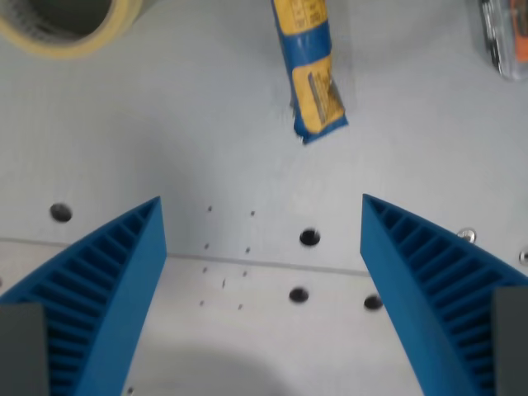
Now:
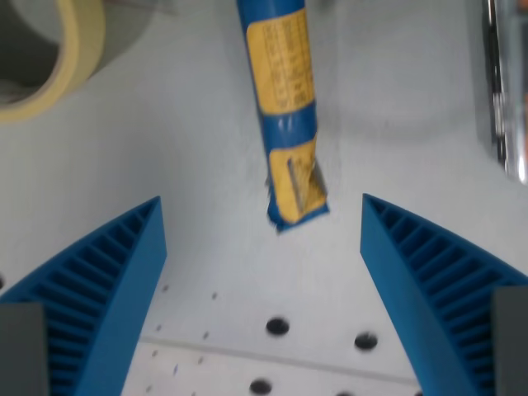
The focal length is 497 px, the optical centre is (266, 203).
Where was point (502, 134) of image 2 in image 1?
[493, 39]
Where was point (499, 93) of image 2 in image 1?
[487, 2]
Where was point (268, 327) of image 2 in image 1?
[301, 238]
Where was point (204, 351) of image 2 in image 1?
[247, 265]
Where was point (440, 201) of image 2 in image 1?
[445, 108]
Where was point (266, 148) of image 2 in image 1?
[289, 68]
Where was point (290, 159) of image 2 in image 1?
[310, 74]
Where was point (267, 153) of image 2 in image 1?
[290, 73]
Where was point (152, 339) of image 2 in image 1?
[201, 257]
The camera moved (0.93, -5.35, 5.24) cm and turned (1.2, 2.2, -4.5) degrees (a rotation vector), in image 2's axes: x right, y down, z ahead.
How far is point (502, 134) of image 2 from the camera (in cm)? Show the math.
Match in image 1: (493, 39)
Lens distortion: small
With the camera's turn undone = (493, 39) rotated by (-1.2, -2.2, 4.5) degrees = (480, 70)
Shift in y = 70 − 134 = -64 px
Pixels from centre = 70 − 203 = -133 px
Depth = (focal length × move down − pixels from centre × move ahead) / shift = (497 × (-5.35) − (-133) × 5.24) / (-64) = (-2658.95 − (-696.92)) / (-64) = -1962.03 / (-64) = 30.7 cm
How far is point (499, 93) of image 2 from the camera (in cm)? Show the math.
Match in image 1: (487, 2)
Lens distortion: small
With the camera's turn undone = (487, 2) rotated by (-1.2, -2.2, 4.5) degrees = (477, 34)
Shift in y = 34 − 93 = -59 px
Pixels from centre = 34 − 203 = -169 px
Depth = (focal length × move down − pixels from centre × move ahead) / shift = (497 × (-5.35) − (-169) × 5.24) / (-59) = (-2658.95 − (-885.56)) / (-59) = -1773.39 / (-59) = 30.1 cm
